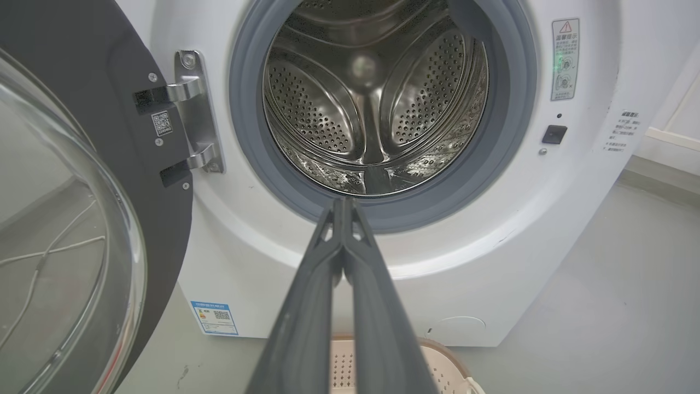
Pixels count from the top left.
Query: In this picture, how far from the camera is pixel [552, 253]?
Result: 39.3 cm
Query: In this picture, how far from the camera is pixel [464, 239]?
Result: 40.4 cm
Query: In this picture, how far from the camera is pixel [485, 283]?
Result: 43.2 cm
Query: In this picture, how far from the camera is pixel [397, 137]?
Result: 72.7 cm
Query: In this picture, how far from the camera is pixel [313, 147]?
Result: 75.2 cm
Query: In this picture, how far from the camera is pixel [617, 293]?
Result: 69.7 cm
